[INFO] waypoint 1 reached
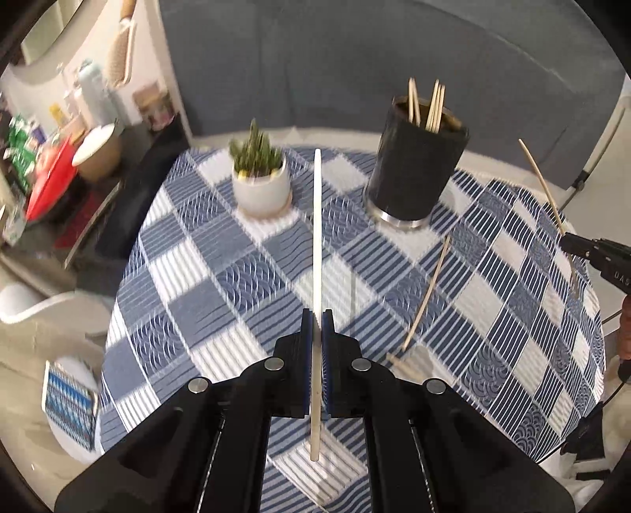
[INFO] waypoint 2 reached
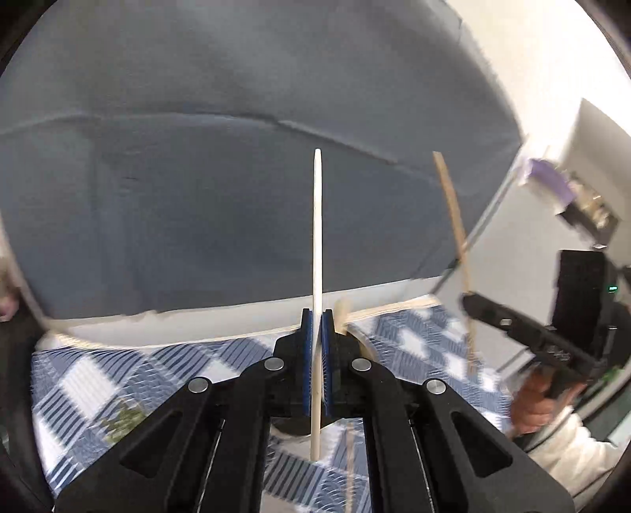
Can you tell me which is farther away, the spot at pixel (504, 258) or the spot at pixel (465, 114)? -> The spot at pixel (504, 258).
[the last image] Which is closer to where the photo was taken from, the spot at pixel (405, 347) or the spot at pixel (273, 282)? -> The spot at pixel (273, 282).
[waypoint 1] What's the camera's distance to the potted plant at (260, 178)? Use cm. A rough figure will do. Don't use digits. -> Twenty-eight centimetres.
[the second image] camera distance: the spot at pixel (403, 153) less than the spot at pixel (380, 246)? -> Yes.
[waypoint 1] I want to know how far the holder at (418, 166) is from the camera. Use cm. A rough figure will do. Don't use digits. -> Twenty-five centimetres.
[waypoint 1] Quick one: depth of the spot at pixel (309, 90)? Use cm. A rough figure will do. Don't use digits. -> Thirty-eight centimetres.
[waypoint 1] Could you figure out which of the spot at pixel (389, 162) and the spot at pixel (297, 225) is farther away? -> The spot at pixel (297, 225).
